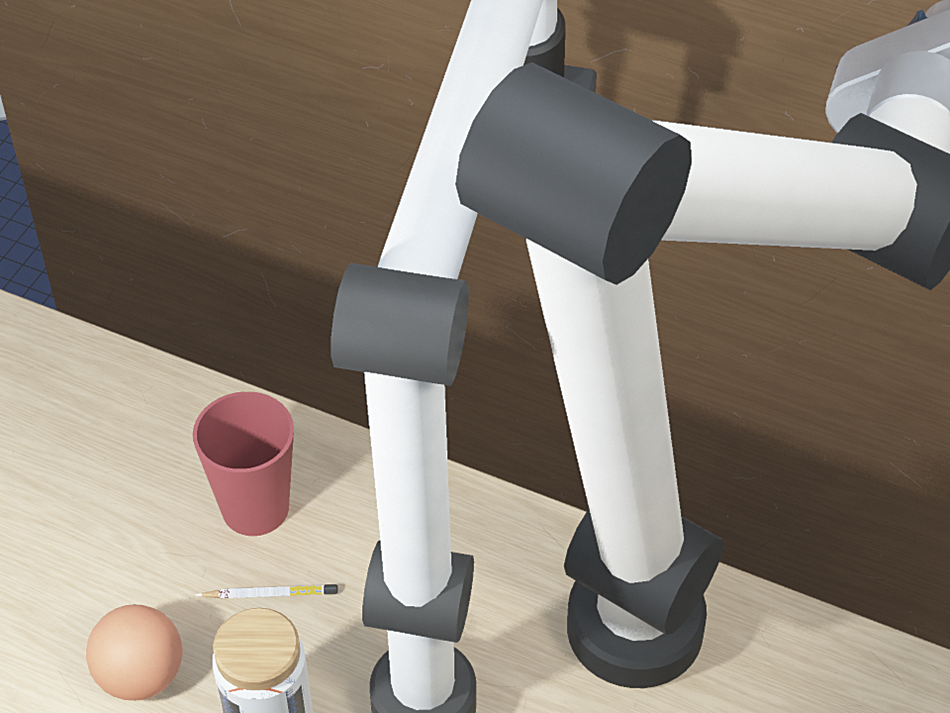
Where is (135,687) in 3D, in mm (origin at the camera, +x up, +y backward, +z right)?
(-227, -1320, -233)

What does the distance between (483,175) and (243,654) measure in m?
0.49

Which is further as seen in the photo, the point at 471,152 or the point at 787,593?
the point at 787,593

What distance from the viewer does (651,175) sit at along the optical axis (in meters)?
0.86

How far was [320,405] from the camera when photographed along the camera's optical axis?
2110 millimetres

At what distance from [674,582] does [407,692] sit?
197 millimetres

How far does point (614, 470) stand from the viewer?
44.15 inches

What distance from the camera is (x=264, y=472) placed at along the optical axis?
1373 mm

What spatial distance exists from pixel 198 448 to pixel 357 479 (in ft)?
0.50

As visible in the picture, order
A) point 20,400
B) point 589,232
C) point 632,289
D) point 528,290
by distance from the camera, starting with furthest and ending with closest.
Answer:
point 528,290
point 20,400
point 632,289
point 589,232

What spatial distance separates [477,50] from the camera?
1141 millimetres

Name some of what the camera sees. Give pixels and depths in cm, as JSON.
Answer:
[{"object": "pencil", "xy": [272, 591], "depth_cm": 140.8}, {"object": "ball", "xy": [134, 652], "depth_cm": 131.3}]

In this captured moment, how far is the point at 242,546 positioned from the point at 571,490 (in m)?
0.64

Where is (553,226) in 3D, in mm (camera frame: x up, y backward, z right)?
(58, -864, 35)

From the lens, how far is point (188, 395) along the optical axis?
1.53 m

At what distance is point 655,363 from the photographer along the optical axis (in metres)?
1.04

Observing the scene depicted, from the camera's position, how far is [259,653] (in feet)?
4.11

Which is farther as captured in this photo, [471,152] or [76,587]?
[76,587]
